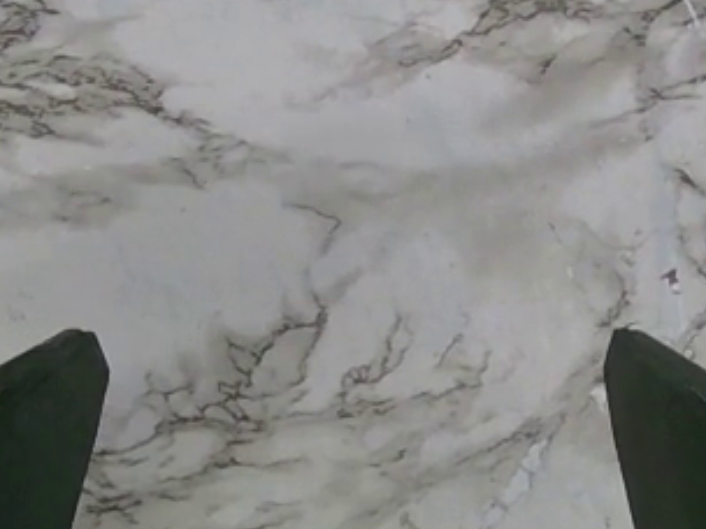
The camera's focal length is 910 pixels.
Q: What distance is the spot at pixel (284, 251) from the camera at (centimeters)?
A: 27.0 cm, roughly.
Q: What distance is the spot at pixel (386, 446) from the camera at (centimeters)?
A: 28.5 cm, roughly.
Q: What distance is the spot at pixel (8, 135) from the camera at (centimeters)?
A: 24.8 cm, roughly.
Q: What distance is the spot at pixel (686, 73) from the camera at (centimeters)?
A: 29.8 cm, roughly.
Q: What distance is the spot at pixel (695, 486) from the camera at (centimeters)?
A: 10.7 cm, roughly.
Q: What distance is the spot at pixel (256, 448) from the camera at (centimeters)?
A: 27.4 cm, roughly.
